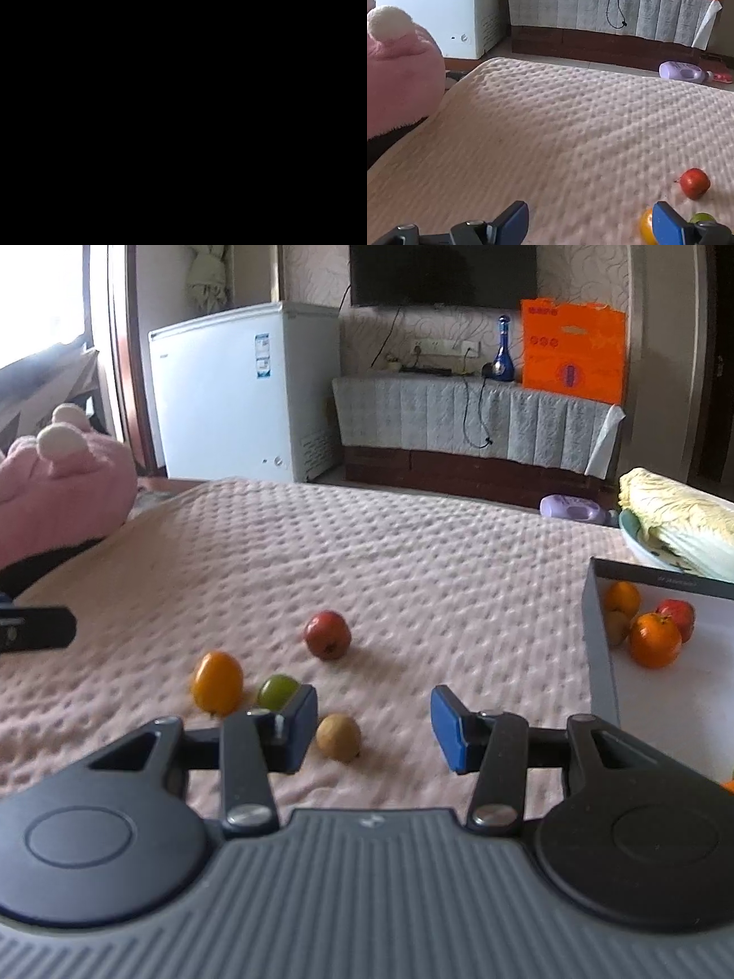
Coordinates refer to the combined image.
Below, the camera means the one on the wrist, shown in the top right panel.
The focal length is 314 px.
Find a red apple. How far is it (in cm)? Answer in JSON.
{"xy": [694, 182], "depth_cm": 30.3}
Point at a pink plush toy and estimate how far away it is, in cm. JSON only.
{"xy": [370, 69], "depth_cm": 28.1}
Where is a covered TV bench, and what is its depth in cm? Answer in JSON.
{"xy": [609, 5], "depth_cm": 167.1}
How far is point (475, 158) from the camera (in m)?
0.33
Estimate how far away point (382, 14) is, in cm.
27.1
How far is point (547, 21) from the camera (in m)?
1.78
